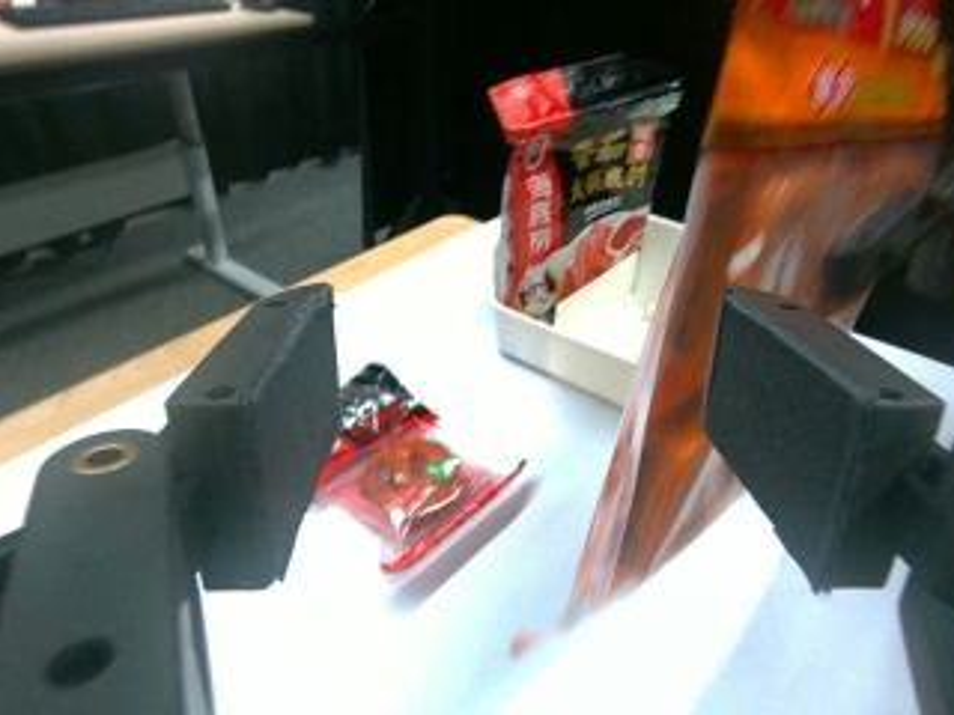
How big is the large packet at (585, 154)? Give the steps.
Real size ≈ 15.6 cm
Endpoints: (583, 64), (590, 279)
Size in the image = √((590 - 583)² + (279 - 64)²) = 215 px
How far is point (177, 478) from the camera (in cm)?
7.2
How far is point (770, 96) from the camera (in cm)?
15.6
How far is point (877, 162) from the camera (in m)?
0.204
